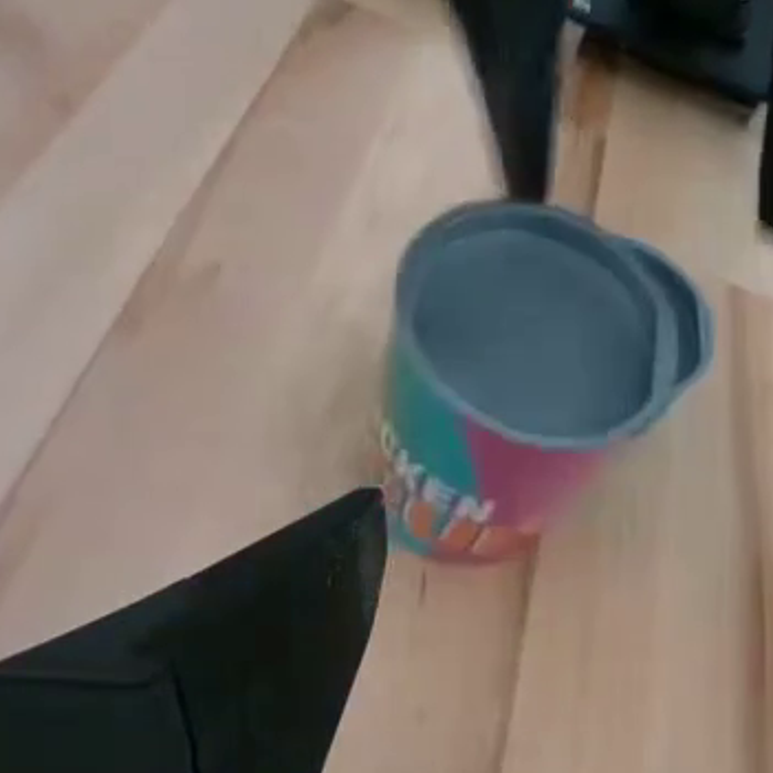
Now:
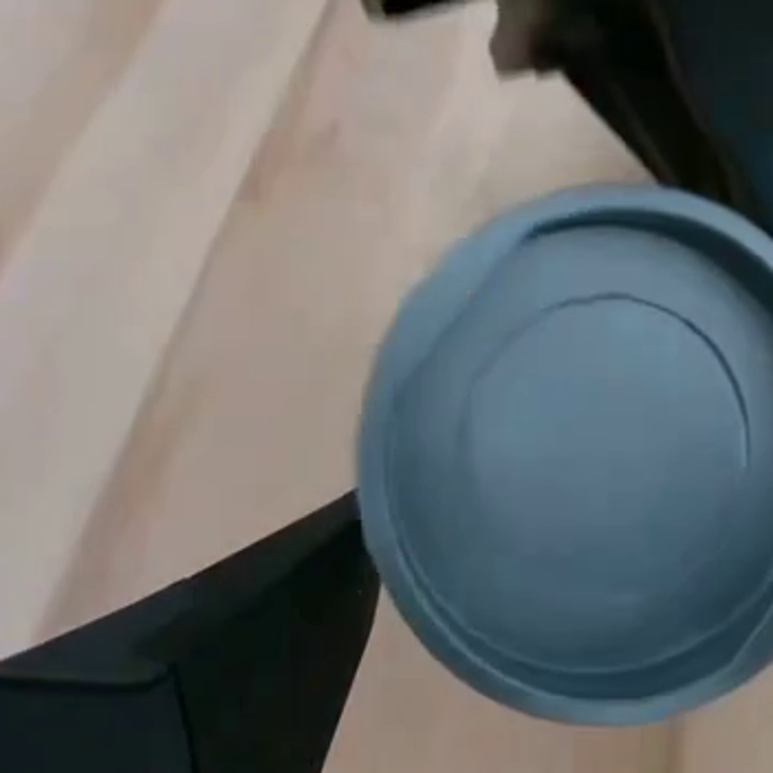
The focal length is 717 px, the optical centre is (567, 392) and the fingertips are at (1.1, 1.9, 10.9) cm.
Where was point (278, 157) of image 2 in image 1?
[161, 287]
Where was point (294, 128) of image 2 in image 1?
[180, 259]
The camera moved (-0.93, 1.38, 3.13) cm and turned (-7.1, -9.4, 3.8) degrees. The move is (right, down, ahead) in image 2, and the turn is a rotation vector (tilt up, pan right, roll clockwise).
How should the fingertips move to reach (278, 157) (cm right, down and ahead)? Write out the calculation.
In image 1: (161, 287)
Lens distortion: small
Corrected for the turn = (161, 287) rotated by (7.1, 9.4, -3.8) degrees = (289, 228)
Shift in y = 228 - 157 = 71 px
Pixels from centre = 228 - 392 = -164 px
Depth = (focal length * move down - pixels from centre * move ahead) / shift = (717 * 1.38 - (-164) * 3.13) / 71 = (989.46 - (-513.32)) / 71 = 1502.78 / 71 = 21.2 cm
Right of the camera = (x - centre x) * depth / focal length = (278 - 567) * 21.2 / 717 = -8.5 cm
Down from the camera = (y - centre y) * depth / focal length = (157 - 392) * 21.2 / 717 = -6.9 cm
Offset = (right, down, depth) - fingertips = (-8.5, -6.9, 21.2) - (1.1, 1.9, 10.9) = (-9.6, -8.8, 10.3) cm
Between the fingers? no
